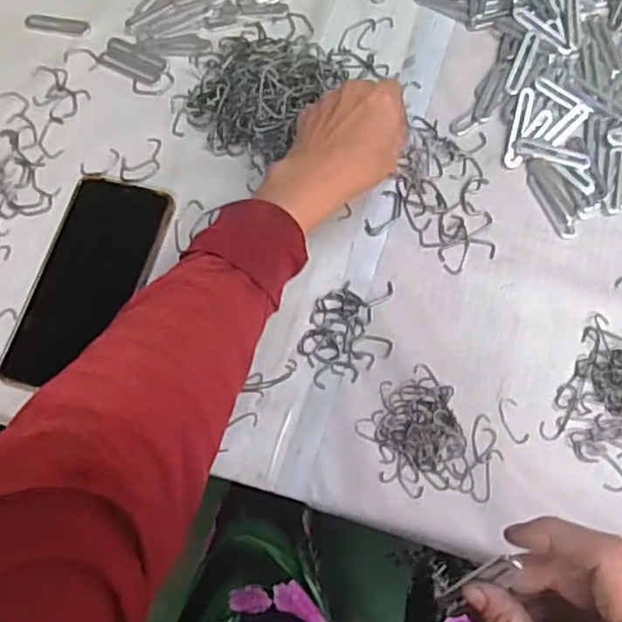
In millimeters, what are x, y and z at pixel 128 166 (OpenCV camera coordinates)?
(-146, -116, 530)

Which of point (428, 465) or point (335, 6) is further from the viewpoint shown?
point (335, 6)

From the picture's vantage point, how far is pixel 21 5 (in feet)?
1.927

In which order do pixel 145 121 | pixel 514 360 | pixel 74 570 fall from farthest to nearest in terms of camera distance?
pixel 145 121 → pixel 514 360 → pixel 74 570

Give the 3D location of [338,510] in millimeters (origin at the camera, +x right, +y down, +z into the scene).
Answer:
(19, 135, 436)

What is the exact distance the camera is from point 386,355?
462 millimetres

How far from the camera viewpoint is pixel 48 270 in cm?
50.0

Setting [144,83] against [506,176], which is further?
[144,83]

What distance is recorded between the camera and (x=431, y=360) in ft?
1.510

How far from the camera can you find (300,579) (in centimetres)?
64.6

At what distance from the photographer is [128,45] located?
563mm

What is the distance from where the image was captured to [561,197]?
1.600 feet

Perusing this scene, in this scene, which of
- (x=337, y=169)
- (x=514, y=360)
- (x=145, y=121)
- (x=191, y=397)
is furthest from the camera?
(x=145, y=121)

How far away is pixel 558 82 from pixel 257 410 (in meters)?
0.355

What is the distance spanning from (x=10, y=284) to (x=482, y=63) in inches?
16.32

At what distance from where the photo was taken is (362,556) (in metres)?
1.133

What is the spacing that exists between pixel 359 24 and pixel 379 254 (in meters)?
0.215

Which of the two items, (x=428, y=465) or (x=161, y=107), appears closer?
(x=428, y=465)

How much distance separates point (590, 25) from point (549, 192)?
0.162m

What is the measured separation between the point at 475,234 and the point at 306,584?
38.9 centimetres

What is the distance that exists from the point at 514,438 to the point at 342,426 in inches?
4.72

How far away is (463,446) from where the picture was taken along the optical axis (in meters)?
0.438

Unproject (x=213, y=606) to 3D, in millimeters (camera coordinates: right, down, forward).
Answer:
(-86, 262, 581)
